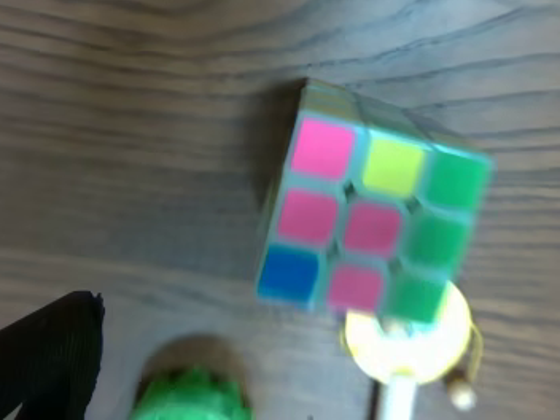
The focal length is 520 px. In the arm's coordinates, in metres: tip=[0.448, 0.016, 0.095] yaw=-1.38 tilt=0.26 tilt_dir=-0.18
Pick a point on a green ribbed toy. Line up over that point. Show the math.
Green ribbed toy: at (188, 396)
Going straight down, the gripper lands at: (327, 220)
Error right in the image ≈ -0.050 m
Error up in the image ≈ -0.087 m
Image right, in the arm's axes = (cos(yaw), sin(yaw)) = (cos(-1.38), sin(-1.38)) = (0.190, -0.982)
Image up, in the arm's axes = (-sin(yaw), cos(yaw)) = (0.982, 0.190)
Move = error right · image right + error up · image up = -0.050 · (0.190, -0.982) + (-0.087) · (0.982, 0.190) = (-0.095, 0.033) m
Goal = tip + move = (0.448, 0.016) + (-0.095, 0.033) = (0.353, 0.049) m
Length of the move = √((-0.095)² + 0.033²) = 0.101 m
Lined up before moving (within 0.02 m)? 0.101 ≥ 0.02, so no
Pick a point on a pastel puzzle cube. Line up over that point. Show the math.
Pastel puzzle cube: at (379, 190)
Going straight down, the gripper lands at: (327, 220)
Error right in the image ≈ 0.014 m
Error up in the image ≈ 0.009 m
Image right, in the arm's axes = (cos(yaw), sin(yaw)) = (cos(-1.38), sin(-1.38)) = (0.190, -0.982)
Image up, in the arm's axes = (-sin(yaw), cos(yaw)) = (0.982, 0.190)
Move = error right · image right + error up · image up = 0.014 · (0.190, -0.982) + 0.009 · (0.982, 0.190) = (0.011, -0.012) m
Goal = tip + move = (0.448, 0.016) + (0.011, -0.012) = (0.459, 0.004) m
Length of the move = √(0.011² + (-0.012)²) = 0.016 m
Lined up before moving (within 0.02 m)? 0.016 < 0.02, so yes
